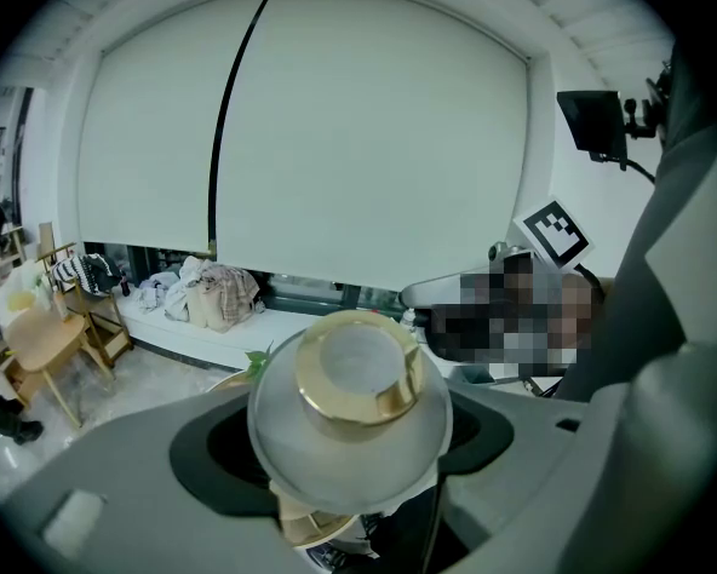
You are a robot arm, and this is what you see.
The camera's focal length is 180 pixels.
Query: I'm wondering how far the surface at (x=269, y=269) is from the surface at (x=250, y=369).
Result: The actual distance between the surface at (x=250, y=369) and the surface at (x=269, y=269) is close to 0.591 m.
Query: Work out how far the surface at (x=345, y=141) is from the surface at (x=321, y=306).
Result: The vector from the surface at (x=345, y=141) to the surface at (x=321, y=306) has a length of 0.979 m.
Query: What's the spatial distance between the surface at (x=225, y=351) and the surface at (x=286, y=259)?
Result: The straight-line distance between the surface at (x=225, y=351) and the surface at (x=286, y=259) is 0.666 m.
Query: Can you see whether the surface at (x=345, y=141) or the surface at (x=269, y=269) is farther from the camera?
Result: Measured from the camera, the farther of the surface at (x=345, y=141) and the surface at (x=269, y=269) is the surface at (x=269, y=269).
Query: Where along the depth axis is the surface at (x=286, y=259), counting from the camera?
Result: The range from the camera to the surface at (x=286, y=259) is 0.942 m.
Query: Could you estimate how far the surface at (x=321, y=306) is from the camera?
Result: Looking through the camera, the surface at (x=321, y=306) is about 1.217 m away.
